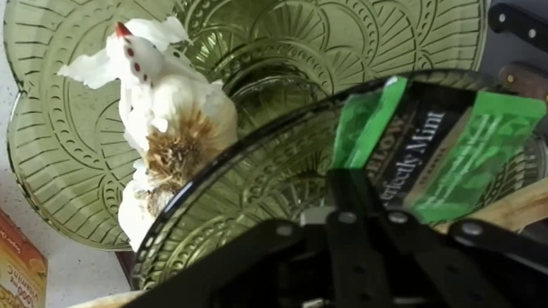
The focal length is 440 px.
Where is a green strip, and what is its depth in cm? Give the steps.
Position in the image: (393, 91)
Edges: (352, 168), (401, 77)
Apparent size = √((401 - 352)² + (168 - 77)²) = 103 px
Real size ≈ 3.6 cm
Depth = focal length · real size / apparent size = 440 · 3.6 / 103 = 15.4 cm
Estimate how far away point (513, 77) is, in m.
0.411
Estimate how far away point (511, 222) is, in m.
0.212
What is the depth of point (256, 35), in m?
0.259
